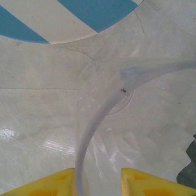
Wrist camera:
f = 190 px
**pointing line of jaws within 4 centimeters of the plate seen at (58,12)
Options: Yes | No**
No

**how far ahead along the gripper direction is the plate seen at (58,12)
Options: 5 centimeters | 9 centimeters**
9 centimeters

